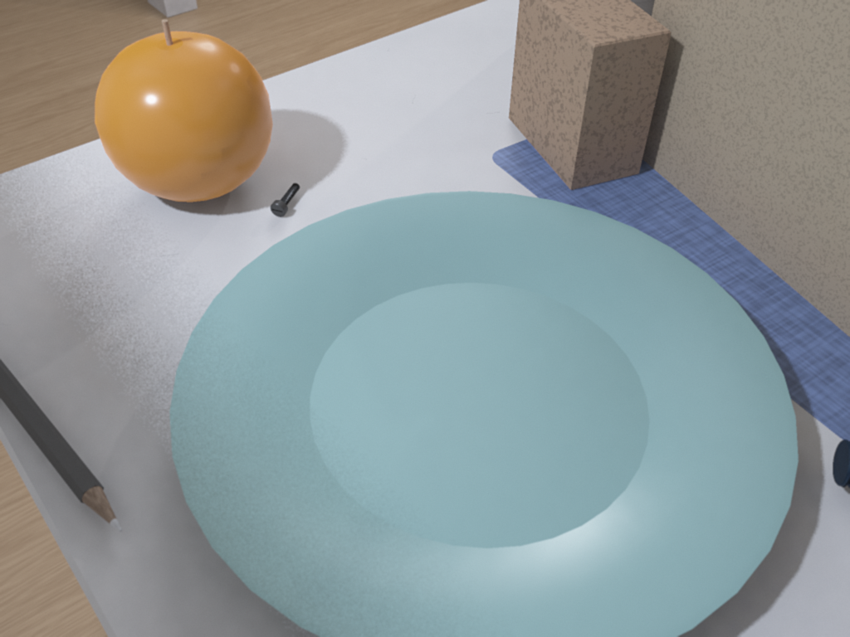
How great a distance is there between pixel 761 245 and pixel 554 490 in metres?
0.159

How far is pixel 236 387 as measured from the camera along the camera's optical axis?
0.947ft

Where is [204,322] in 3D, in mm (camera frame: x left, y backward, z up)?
(81, -305, -1)

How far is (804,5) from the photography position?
11.74 inches

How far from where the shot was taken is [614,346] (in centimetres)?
31.6

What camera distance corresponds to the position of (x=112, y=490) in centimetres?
27.3

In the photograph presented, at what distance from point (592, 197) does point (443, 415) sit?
0.496 feet

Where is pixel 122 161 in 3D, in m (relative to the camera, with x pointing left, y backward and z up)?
(0.128, -0.350, 0.066)

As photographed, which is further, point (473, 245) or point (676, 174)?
point (676, 174)

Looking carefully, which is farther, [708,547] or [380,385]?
[380,385]

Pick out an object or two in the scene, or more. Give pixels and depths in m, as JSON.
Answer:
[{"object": "bolt", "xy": [282, 203], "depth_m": 0.372}, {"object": "box", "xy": [587, 85], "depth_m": 0.354}]

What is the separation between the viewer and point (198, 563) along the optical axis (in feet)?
0.838

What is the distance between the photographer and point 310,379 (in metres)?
0.302

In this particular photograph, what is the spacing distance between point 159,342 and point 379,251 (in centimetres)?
9.4

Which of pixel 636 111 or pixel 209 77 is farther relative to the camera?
pixel 636 111

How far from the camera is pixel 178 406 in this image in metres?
0.277

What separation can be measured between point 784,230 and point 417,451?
7.12 inches

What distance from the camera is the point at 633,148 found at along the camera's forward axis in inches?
15.32
